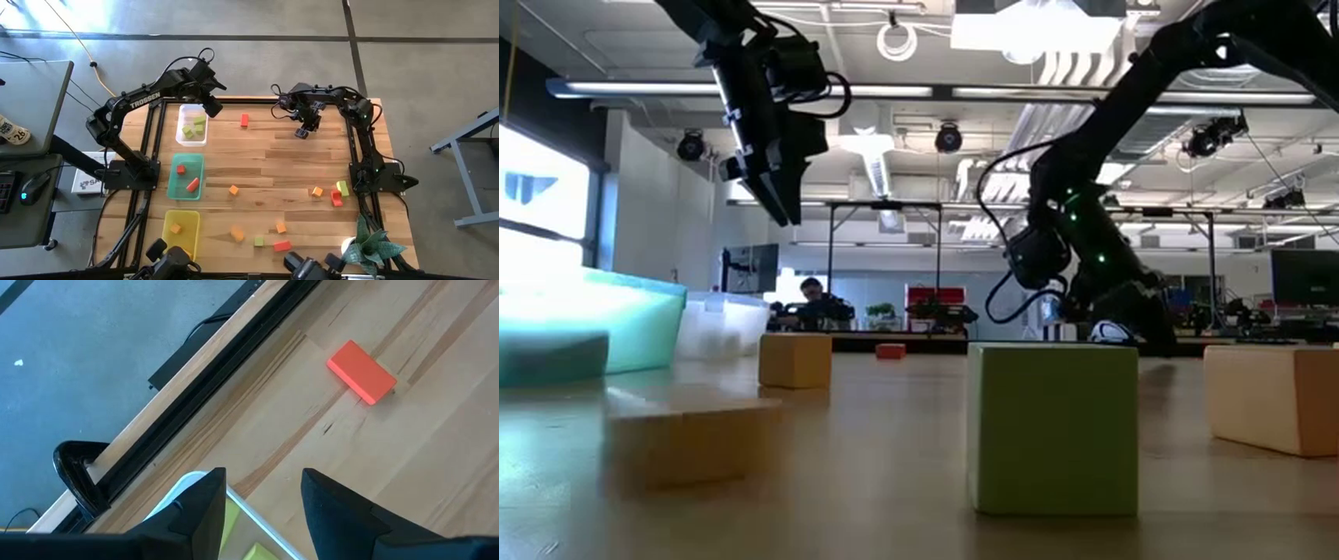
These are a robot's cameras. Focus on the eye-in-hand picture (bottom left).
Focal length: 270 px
Input: What planar move lines the claw up with the red block seen at x=361, y=371, no forward motion in mm?
Output: right: 102 and up: 23
